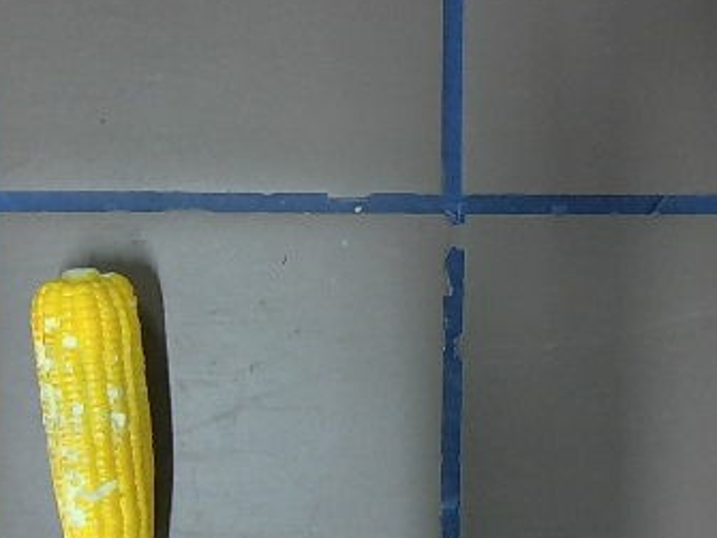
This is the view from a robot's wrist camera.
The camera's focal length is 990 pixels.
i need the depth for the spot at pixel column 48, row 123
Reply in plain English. The z-distance from the camera to the spot at pixel column 48, row 123 is 49.4 centimetres.
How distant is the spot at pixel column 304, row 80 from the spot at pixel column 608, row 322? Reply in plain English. Going straight from the spot at pixel column 608, row 322 to the spot at pixel column 304, row 80 covers 19.4 centimetres.
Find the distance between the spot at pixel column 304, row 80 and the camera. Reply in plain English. The spot at pixel column 304, row 80 lies at roughly 48.8 centimetres from the camera.
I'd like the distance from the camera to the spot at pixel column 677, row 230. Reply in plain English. The spot at pixel column 677, row 230 lies at roughly 49.2 centimetres from the camera.
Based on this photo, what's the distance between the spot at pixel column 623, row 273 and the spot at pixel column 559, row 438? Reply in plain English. distance from the spot at pixel column 623, row 273 to the spot at pixel column 559, row 438 is roughly 9.1 centimetres
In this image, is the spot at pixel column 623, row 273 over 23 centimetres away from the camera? Yes
